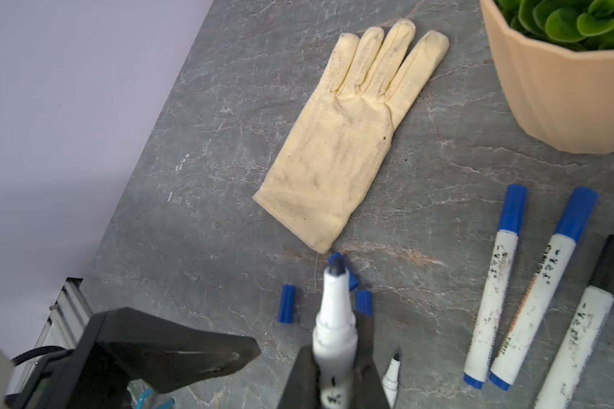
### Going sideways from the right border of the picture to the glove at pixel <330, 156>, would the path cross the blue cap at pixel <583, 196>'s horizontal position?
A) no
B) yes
B

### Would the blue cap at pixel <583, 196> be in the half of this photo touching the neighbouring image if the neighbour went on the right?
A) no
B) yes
B

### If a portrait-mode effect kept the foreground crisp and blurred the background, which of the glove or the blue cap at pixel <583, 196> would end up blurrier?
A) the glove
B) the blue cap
A

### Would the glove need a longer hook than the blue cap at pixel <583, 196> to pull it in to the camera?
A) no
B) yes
B

